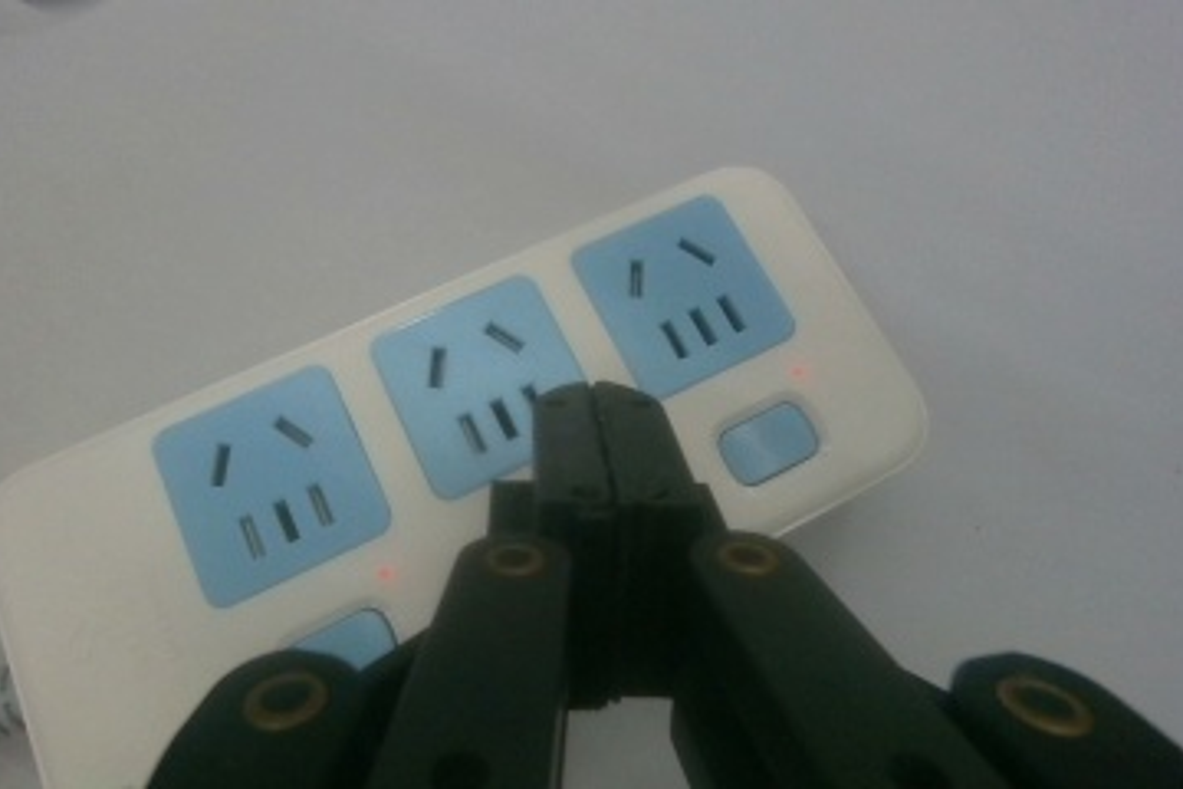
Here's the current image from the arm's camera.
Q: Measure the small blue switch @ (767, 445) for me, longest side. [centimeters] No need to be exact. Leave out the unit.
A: 2
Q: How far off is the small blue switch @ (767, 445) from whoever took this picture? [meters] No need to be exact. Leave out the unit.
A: 0.13
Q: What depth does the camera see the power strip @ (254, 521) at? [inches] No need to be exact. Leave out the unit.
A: 5
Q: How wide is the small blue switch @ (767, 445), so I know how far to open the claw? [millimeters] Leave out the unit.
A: 11
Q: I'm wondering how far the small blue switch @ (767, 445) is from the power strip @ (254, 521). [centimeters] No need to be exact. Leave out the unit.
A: 9
